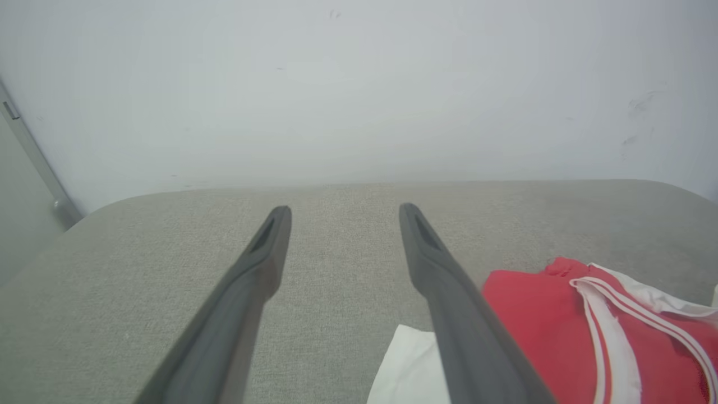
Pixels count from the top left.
1. What is the depth value of the surface at 356,63 in centimetres?
52.6
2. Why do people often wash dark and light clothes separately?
To stop colours running
3. i need the depth for the spot at 594,331
In centimetres, please.
19.0
4. Estimate the true distance between the spot at 594,331 and the surface at 570,47. In centimetres, please.
59.2
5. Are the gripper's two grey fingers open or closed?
Open, with a gap between them
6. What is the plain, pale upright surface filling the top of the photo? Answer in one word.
Wall
7. distance the surface at 620,169 and the surface at 618,281
In centimetres, please.
68.4
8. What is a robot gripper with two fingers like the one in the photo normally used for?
It is used for grasping and holding objects so they can be moved.
